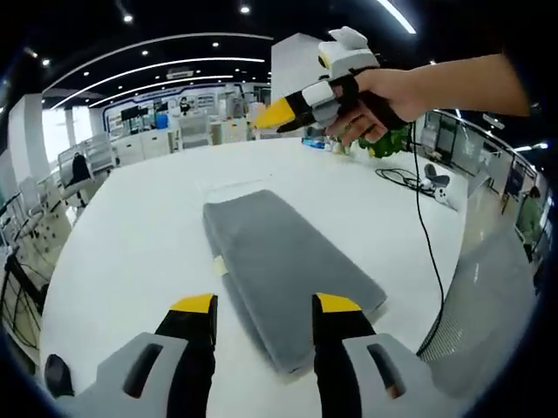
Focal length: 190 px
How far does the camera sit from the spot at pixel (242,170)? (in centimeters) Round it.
approx. 64 centimeters
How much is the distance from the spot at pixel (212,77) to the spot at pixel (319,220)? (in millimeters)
approx. 6884 millimeters
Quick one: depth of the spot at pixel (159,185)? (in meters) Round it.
approx. 0.54 meters
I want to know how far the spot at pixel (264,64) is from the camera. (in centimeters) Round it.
approx. 441 centimeters
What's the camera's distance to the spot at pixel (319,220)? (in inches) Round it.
approx. 15 inches
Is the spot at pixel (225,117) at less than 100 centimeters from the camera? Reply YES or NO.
NO
